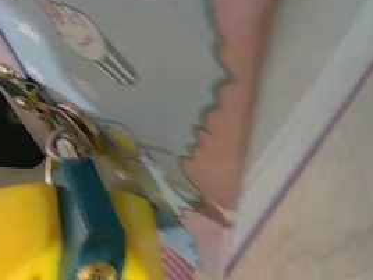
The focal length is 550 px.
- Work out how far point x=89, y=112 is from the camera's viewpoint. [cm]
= 11.5
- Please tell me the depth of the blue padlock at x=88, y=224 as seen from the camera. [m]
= 0.103
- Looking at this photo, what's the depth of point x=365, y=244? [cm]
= 25.3
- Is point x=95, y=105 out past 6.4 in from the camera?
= no
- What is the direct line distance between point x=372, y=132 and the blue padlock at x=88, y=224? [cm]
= 17.8
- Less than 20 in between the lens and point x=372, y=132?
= yes
